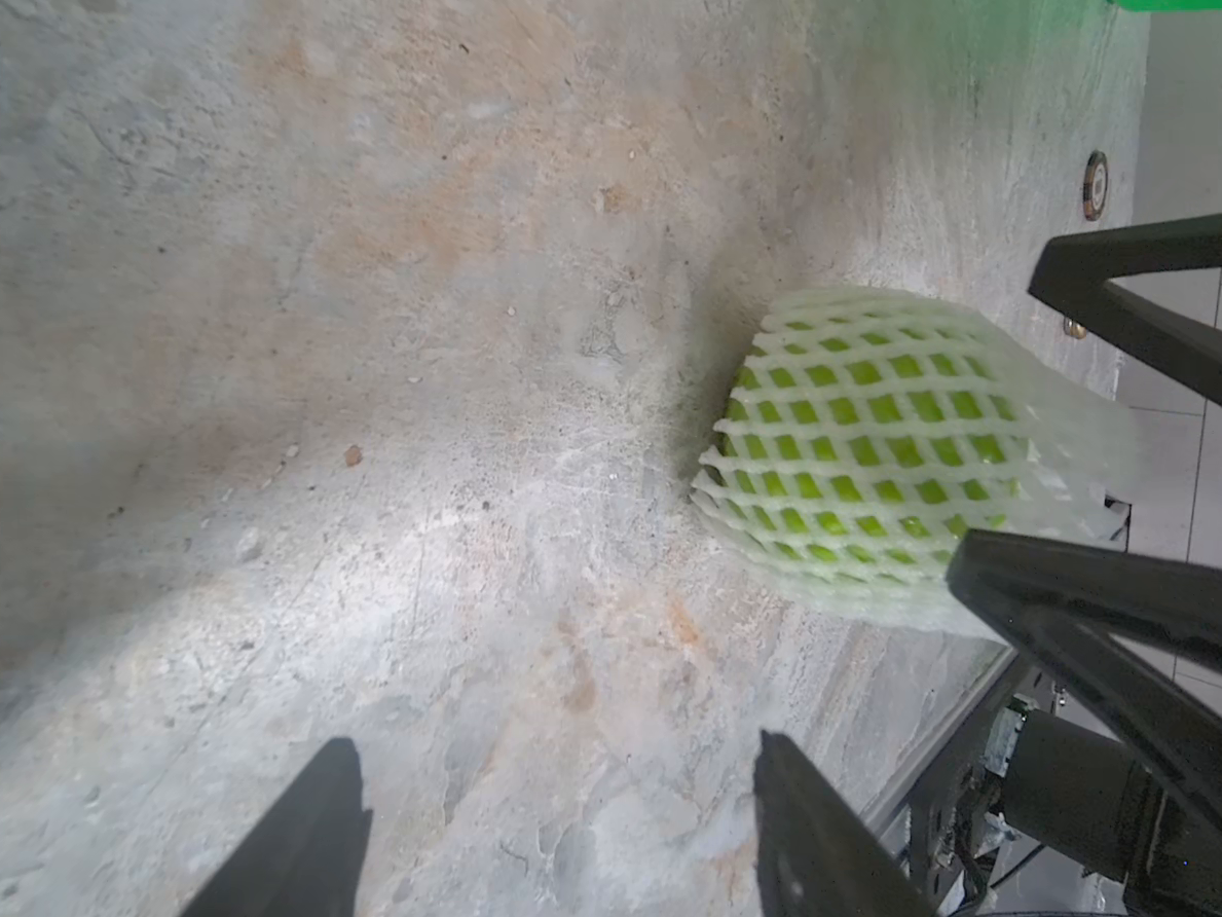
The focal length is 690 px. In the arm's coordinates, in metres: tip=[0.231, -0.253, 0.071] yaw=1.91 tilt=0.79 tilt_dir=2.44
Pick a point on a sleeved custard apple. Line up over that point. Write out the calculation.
Sleeved custard apple: at (856, 454)
Spot straight below the gripper: (372, 606)
Error right in the image ≈ 0.107 m
Error up in the image ≈ 0.022 m
Image right, in the arm's axes = (cos(yaw), sin(yaw)) = (cos(1.91), sin(1.91)) = (-0.333, 0.943)
Image up, in the arm's axes = (-sin(yaw), cos(yaw)) = (-0.943, -0.333)
Move = error right · image right + error up · image up = 0.107 · (-0.333, 0.943) + 0.022 · (-0.943, -0.333) = (-0.056, 0.094) m
New position = tip + move = (0.231, -0.253) + (-0.056, 0.094) = (0.175, -0.159) m
Length of the move = √((-0.056)² + 0.094²) = 0.109 m
Lined up before the move (within 0.02 m)? 0.109 ≥ 0.02, so no
